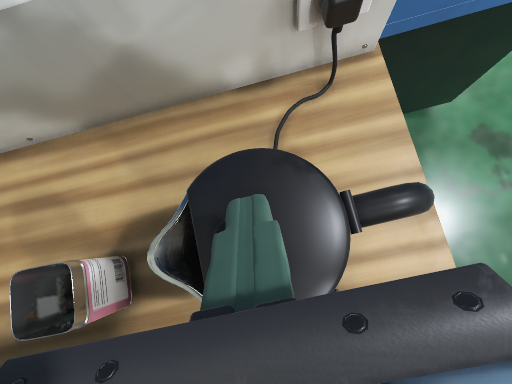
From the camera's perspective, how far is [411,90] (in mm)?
911

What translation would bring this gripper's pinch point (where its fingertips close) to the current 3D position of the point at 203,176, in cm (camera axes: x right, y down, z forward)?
(-3.3, -2.2, 4.8)

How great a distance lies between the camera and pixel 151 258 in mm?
202

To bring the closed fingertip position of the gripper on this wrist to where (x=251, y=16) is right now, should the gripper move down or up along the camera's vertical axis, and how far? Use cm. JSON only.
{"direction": "up", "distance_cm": 19.9}

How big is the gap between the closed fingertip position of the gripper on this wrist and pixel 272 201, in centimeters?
3.8

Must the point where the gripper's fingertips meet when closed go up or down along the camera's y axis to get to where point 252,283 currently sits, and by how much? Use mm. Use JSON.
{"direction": "down", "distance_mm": 18}

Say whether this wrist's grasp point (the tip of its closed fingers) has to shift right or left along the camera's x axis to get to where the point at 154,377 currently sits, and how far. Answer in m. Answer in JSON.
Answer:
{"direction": "left", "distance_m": 0.016}

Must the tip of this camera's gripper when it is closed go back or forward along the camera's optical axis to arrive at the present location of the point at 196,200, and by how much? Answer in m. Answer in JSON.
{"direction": "forward", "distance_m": 0.045}

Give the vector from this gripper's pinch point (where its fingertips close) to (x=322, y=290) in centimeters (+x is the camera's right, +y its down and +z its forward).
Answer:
(4.4, 5.0, 2.7)

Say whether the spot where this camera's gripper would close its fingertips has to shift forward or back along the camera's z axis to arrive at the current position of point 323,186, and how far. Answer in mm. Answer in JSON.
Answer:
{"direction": "forward", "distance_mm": 37}

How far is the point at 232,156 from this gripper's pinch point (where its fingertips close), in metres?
0.061

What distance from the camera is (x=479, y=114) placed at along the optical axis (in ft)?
3.810

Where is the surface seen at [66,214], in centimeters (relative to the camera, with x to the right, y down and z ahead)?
(-28.9, 3.4, 44.5)

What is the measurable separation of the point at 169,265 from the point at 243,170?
0.289 ft

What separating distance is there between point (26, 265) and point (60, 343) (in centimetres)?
12.7

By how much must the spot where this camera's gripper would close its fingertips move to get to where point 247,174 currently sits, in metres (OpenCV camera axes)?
(-0.003, -0.023, 0.042)

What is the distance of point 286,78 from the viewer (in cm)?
44.0

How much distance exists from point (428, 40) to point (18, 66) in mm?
759

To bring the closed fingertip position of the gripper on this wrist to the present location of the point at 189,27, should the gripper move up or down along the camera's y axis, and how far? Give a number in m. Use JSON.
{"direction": "up", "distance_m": 0.185}

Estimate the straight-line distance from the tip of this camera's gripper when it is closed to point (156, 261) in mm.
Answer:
92
